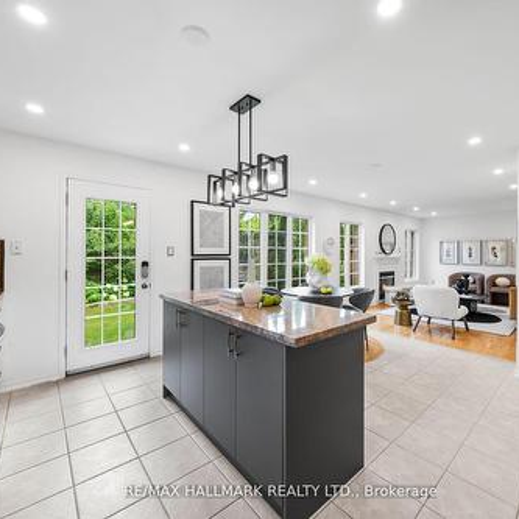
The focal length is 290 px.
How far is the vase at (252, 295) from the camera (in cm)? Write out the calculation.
Edge pixels: (251, 282), (251, 307)
True size ~ 19.6 cm
Size in pixels = 307 - 282 = 25 px
Depth = focal length * true size / size in pixels = 290 * 19.6 / 25 = 227.4 cm
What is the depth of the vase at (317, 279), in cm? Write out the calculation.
Edge pixels: (306, 279), (328, 279)
True size ~ 31.9 cm
Size in pixels = 328 - 306 = 22 px
Depth = focal length * true size / size in pixels = 290 * 31.9 / 22 = 420.5 cm
